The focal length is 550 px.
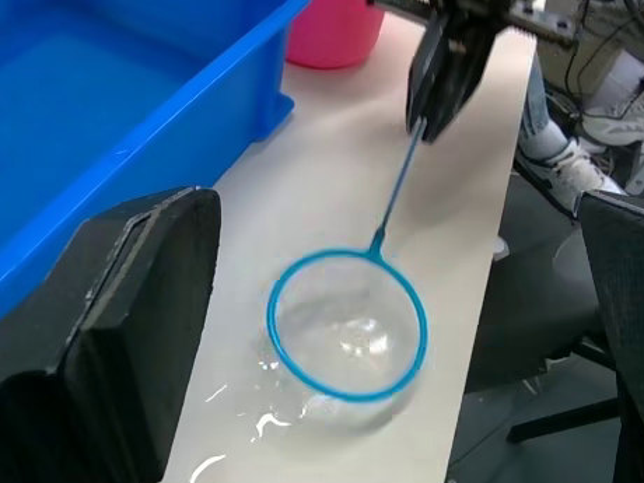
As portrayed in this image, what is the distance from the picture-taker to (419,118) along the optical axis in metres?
0.30

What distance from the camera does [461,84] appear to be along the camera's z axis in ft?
0.96

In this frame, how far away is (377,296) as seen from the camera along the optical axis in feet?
0.89

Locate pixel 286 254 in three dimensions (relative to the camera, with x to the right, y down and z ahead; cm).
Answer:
(-1.8, 0.6, 28.4)

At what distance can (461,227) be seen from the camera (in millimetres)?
309

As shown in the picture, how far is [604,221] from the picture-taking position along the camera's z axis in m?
0.09

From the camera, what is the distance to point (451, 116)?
30.4cm

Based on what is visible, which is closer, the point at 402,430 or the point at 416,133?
the point at 402,430

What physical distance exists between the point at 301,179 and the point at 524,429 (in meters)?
0.76

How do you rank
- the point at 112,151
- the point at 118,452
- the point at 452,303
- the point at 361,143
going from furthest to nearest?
the point at 361,143, the point at 452,303, the point at 112,151, the point at 118,452

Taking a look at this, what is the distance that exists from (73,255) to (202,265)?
24mm

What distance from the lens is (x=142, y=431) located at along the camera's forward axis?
6.9 centimetres

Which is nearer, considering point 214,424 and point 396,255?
point 214,424

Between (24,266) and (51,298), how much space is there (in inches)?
4.88

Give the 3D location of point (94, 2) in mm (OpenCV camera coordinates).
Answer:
(-148, -156, 365)

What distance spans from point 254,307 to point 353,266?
55 millimetres

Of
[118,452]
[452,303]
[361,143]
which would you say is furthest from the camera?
[361,143]

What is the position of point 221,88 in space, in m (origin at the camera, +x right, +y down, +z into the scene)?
(-0.045, -0.069, 0.251)

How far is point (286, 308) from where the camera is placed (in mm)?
263

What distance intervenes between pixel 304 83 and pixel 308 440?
251mm

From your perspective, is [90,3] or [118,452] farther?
[90,3]

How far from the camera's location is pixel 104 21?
1.220 feet
